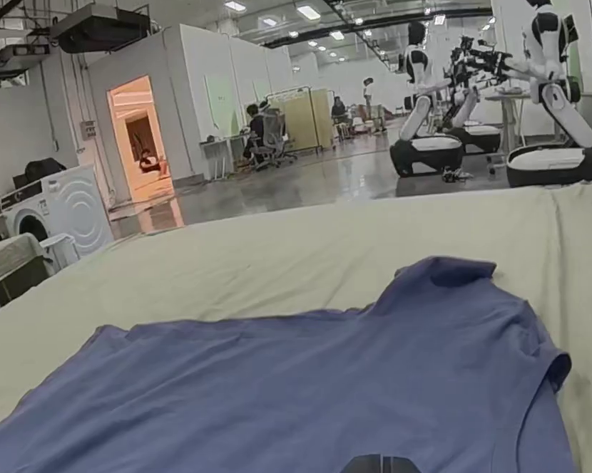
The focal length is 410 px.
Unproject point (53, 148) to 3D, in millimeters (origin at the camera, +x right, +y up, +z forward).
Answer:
(-4868, 1850, 7258)

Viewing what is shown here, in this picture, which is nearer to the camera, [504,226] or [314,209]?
[504,226]

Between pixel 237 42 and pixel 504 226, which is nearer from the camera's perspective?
pixel 504 226

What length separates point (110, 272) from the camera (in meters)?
1.022

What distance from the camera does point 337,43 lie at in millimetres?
7697

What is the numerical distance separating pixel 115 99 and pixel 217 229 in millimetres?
8082

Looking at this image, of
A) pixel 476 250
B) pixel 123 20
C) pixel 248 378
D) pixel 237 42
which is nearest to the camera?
pixel 248 378

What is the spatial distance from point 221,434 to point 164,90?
8047 mm

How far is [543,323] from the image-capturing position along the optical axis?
0.370m

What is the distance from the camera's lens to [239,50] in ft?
26.889

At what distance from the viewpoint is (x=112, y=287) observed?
87.9 centimetres

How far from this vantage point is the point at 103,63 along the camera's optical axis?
749.2 cm

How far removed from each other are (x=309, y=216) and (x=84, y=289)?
23.81 inches

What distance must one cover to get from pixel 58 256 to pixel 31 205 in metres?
0.566

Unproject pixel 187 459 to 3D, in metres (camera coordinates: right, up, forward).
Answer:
(-0.100, -0.184, 0.306)

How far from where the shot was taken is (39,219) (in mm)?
2582

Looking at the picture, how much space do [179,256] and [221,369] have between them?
1.968ft

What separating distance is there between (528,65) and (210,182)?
6.264 m

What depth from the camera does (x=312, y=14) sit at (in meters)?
7.775

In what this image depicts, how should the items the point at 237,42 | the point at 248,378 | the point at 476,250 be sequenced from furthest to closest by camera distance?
the point at 237,42 > the point at 476,250 > the point at 248,378

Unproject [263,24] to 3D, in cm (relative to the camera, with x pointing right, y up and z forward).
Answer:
(-84.9, 454.6, 810.2)

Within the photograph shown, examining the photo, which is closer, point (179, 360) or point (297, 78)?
point (179, 360)

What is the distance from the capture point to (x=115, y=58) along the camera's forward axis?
741.3 centimetres
